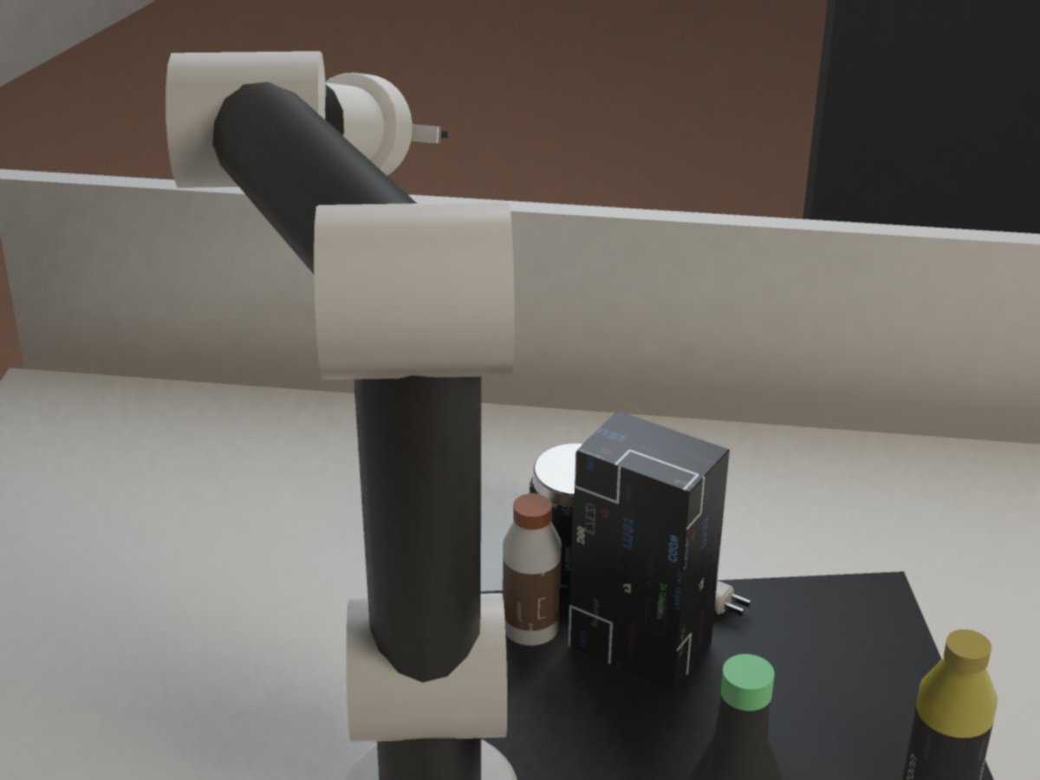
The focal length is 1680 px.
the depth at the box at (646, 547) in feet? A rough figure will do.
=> 4 ft
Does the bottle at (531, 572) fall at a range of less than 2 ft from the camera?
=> no
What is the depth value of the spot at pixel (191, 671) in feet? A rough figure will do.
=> 4 ft
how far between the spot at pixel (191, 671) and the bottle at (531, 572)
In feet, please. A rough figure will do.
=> 1 ft
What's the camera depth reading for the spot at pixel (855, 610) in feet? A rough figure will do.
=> 5 ft
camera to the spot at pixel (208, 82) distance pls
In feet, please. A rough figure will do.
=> 4 ft
